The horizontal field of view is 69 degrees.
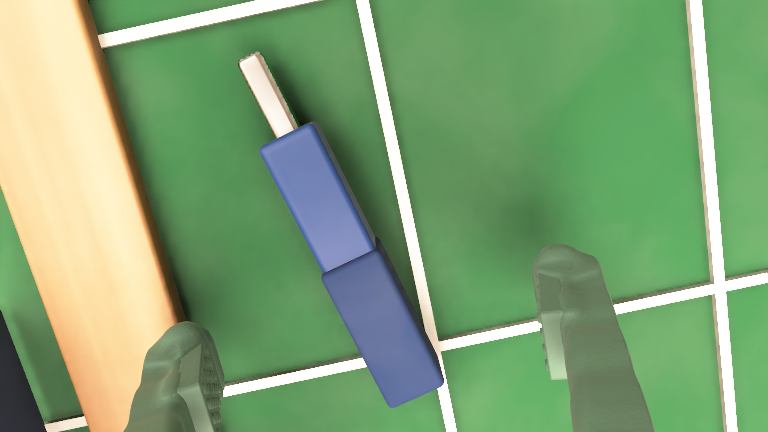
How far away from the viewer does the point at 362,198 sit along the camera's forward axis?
7.16 inches

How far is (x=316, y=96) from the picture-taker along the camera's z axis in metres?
0.175

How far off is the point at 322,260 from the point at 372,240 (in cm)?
1.6

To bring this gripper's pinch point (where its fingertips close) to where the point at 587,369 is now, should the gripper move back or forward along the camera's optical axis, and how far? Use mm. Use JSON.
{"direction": "back", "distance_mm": 64}

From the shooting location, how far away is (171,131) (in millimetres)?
175

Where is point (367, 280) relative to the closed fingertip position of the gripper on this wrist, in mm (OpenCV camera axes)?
(-2, -12, -4)

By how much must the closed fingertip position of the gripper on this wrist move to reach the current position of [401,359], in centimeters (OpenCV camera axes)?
(0.8, 1.3, 0.2)

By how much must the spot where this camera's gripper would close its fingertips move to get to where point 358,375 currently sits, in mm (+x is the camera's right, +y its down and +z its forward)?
(-6, 24, 24)

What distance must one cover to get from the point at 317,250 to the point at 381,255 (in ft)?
0.063

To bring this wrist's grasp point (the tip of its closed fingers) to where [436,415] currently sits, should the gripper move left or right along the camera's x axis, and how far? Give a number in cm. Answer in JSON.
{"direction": "right", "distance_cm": 2.1}

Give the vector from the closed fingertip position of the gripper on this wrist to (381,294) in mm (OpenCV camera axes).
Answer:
(2, -8, -3)

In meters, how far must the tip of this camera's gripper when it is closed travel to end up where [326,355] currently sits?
0.033

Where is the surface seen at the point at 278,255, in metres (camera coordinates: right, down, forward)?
(-0.035, 0.013, 0.185)

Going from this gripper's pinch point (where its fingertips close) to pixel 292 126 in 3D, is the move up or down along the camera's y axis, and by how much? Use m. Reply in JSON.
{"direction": "up", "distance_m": 0.058}

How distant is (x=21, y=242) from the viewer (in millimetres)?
173

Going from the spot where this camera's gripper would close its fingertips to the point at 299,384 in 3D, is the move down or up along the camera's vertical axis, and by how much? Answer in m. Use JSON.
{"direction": "down", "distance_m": 0.028}

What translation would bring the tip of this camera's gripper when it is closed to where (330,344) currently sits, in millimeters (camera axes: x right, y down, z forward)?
(-16, 13, 22)

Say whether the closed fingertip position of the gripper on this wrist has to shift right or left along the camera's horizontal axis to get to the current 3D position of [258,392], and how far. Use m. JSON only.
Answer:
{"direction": "left", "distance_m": 0.042}

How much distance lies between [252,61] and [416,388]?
111mm

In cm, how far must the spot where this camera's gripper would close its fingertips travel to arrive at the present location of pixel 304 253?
3.4
